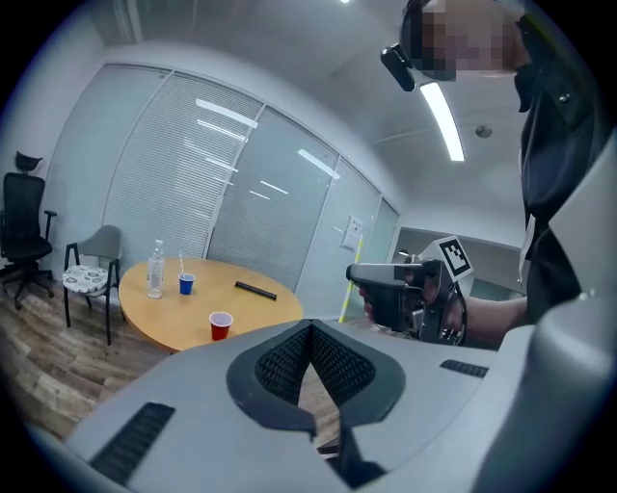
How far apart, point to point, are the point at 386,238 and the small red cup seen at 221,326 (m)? Estimated: 3.035 metres.
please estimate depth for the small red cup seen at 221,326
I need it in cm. It's roughly 37.0 centimetres from the lens.
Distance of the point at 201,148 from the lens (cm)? It's roughly 99.0 centimetres from the lens.
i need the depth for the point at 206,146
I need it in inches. I'd say 39.7 inches.
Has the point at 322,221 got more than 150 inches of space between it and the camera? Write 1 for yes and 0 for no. 0
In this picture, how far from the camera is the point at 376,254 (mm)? Estimated at 2650 millimetres.
